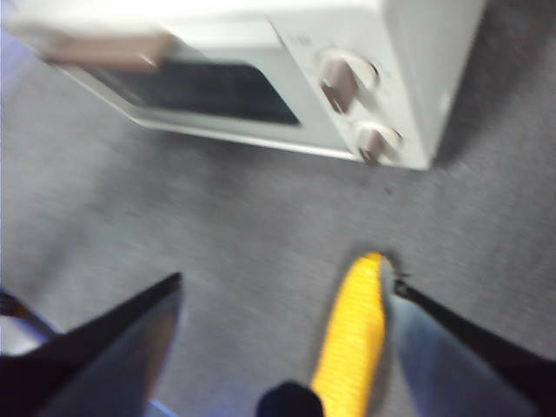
Operator: Along the gripper's axis, how far is the oven ahead of the jaws, in cm?
Robot: 14.2
Operator: Along the approach vector, what's the offset from the TCP to the corn, in cm?
Robot: 11.7
Operator: Q: in the tool frame, how should the end effector translate to align with the corn, in cm? Count right and down as positive.
Robot: +4.9, +12.1
Operator: Find how much the oven is above or below the end effector axis, per the wrist camera. Give it in cm. Use signs: + is down.
Robot: -7.4
